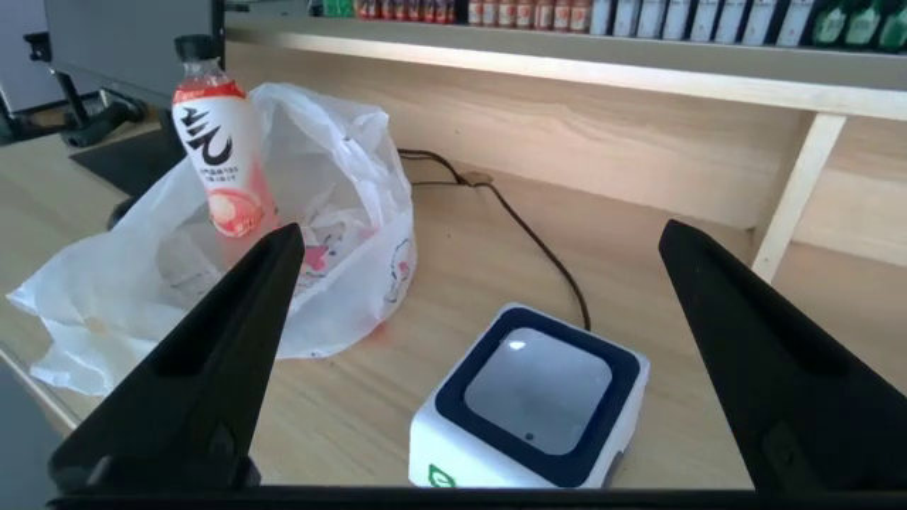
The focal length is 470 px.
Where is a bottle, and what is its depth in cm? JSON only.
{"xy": [216, 118], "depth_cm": 37.9}
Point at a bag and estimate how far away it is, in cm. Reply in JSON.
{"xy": [118, 288], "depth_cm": 38.0}
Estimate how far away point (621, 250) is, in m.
0.463
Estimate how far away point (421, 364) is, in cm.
34.8
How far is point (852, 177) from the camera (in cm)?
40.8
